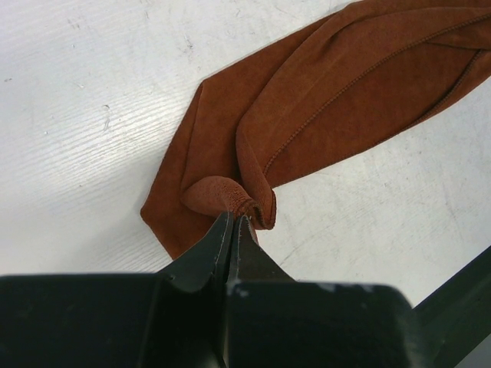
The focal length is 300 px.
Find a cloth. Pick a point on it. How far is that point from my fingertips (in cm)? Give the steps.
Where the fingertips would meet: pixel (233, 222), depth ~ 14.9 cm
Cloth: pixel (370, 70), depth ~ 34.6 cm
Ahead = object depth - fingertip depth = 34.6 - 14.9 = 19.7 cm
Right of the fingertips ~ 15.2 cm
Down from the fingertips ~ -15.2 cm
Straight-line distance = sqrt(ahead**2 + right**2 + down**2) = sqrt(19.7**2 + 15.2**2 + (-15.2)**2) = 29.2 cm
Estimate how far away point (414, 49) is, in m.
0.36
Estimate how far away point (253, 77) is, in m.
0.30
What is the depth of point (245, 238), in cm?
10.9
